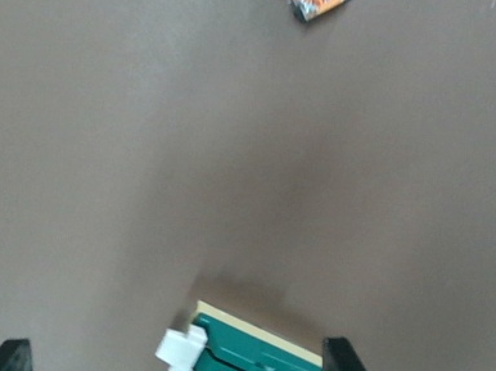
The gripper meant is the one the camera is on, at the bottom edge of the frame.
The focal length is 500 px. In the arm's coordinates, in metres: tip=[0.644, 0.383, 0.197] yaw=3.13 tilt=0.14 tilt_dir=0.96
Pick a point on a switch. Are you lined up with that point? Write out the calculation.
Switch: at (255, 369)
Where the gripper would land: (214, 192)
Gap right in the picture ≈ 0.030 m
Gap up in the picture ≈ -0.123 m
Picture right, in the arm's axes = (cos(yaw), sin(yaw)) = (cos(3.13), sin(3.13)) = (-1.000, 0.012)
Picture up, in the arm's axes = (-sin(yaw), cos(yaw)) = (-0.012, -1.000)
Move = gap right × picture right + gap up × picture up = 0.030 × (-1.000, 0.012) + (-0.123) × (-0.012, -1.000) = (-0.029, 0.123) m
Goal = tip + move = (0.644, 0.383) + (-0.029, 0.123) = (0.615, 0.506) m
Distance to move = √((-0.029)² + 0.123²) = 0.126 m
Lined up (within 0.02 m)? 0.126 ≥ 0.02, so no
